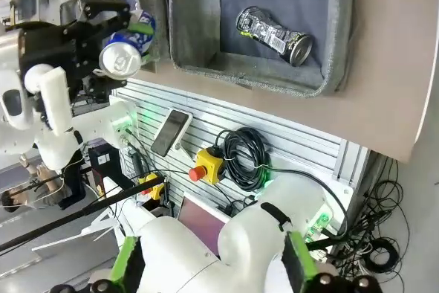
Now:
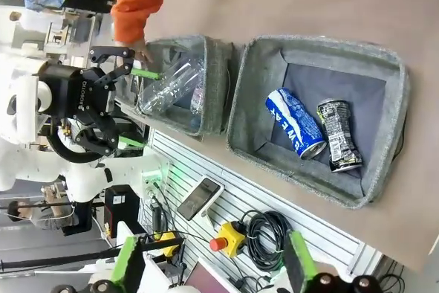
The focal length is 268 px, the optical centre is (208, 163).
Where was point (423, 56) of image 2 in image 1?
out of view
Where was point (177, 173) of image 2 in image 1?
[145, 114]
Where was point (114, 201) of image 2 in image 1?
[100, 162]
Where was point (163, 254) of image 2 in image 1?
[151, 198]
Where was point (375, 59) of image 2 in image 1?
out of view
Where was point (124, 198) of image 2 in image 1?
[108, 156]
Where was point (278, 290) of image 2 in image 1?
[263, 205]
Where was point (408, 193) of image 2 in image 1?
[377, 75]
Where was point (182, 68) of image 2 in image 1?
hidden
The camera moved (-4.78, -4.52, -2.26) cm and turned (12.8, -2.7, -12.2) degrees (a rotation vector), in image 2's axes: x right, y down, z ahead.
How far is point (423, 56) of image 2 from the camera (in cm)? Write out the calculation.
Same point in image 1: out of view, so can't triangulate
Estimated depth ≈ 28.6 cm
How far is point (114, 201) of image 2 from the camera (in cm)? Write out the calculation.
Same point in image 1: (100, 162)
Lens distortion: too large to triangulate
Estimated depth ≈ 223.3 cm
